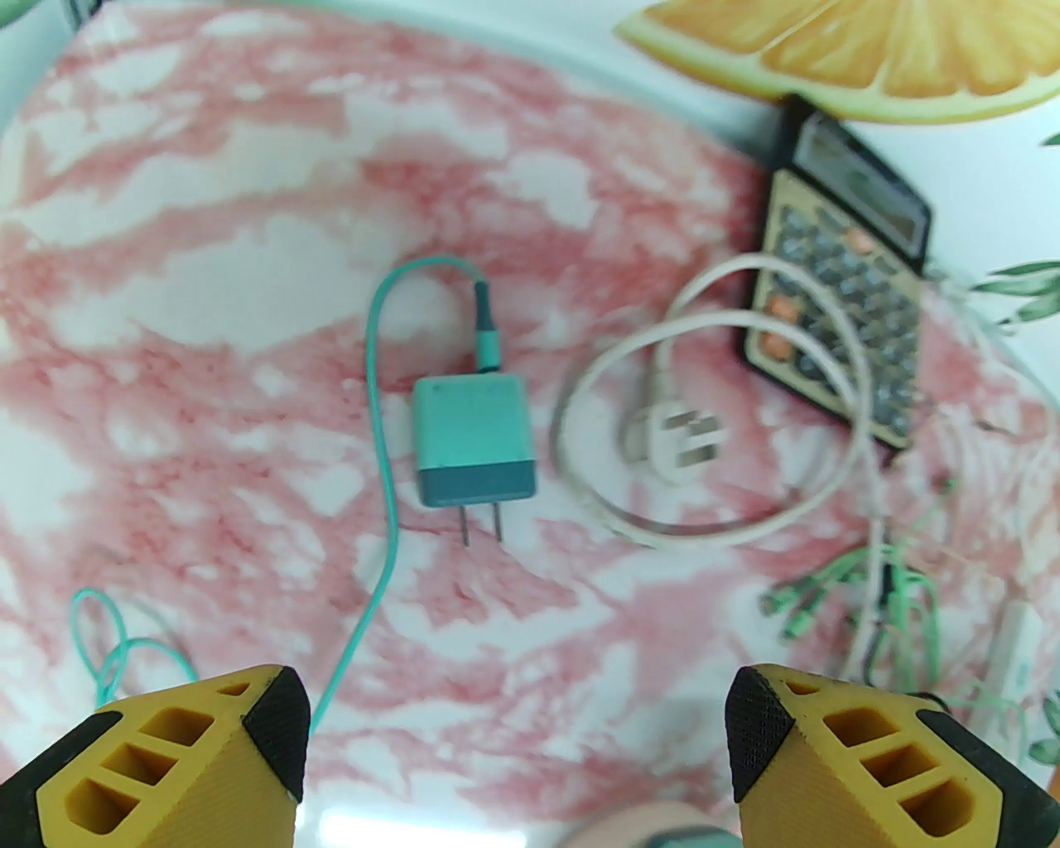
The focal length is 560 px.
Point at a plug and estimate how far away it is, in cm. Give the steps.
Location: (469, 419)
Edges: (413, 417), (527, 408)
Span in pixels = √((527 − 413)² + (417 − 408)²) = 114 px
True span ≈ 4.1 cm
Distance from the camera = focal length × true span ÷ span in pixels = 560 × 4.1 ÷ 114 = 20.1 cm
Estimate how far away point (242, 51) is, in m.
0.217
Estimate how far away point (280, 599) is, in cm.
19.2
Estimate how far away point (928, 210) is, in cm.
28.4
